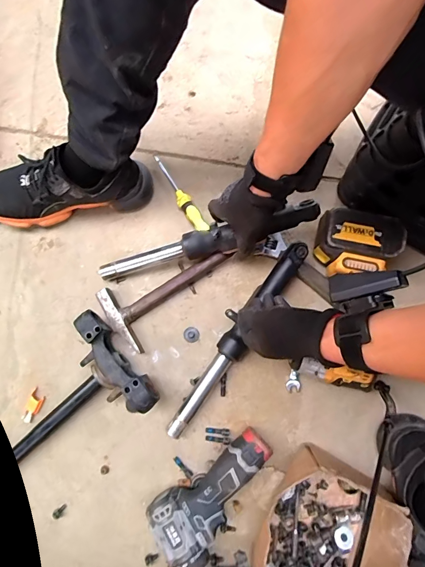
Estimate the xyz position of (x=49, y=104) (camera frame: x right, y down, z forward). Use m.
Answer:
(-0.314, -0.344, 0.666)

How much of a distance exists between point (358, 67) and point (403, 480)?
478 mm

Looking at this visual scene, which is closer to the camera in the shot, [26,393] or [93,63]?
[93,63]

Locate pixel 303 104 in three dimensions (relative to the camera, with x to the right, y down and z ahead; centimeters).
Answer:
(7.7, -15.2, 29.3)

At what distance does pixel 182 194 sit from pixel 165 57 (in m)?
0.236

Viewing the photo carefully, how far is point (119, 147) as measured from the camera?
46.2 centimetres

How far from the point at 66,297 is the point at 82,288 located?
0.031 metres

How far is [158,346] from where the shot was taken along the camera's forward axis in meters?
0.570

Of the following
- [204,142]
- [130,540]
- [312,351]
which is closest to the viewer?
[312,351]

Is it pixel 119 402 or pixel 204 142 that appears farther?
pixel 204 142

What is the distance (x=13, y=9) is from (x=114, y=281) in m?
0.614

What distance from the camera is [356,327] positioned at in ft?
1.041

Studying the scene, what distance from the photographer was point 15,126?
2.153 feet

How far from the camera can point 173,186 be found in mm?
625

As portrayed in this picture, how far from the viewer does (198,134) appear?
25.26 inches

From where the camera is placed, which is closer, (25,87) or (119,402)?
(119,402)

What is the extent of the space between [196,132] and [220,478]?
0.578 m

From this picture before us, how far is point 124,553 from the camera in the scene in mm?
524

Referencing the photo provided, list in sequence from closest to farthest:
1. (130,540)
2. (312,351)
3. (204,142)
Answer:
(312,351) < (130,540) < (204,142)

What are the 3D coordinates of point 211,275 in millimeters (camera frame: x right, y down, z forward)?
(-1, -14, 590)

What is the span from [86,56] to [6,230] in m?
0.365

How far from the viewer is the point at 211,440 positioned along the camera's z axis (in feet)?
1.766

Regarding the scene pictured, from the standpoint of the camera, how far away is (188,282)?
57.3 cm
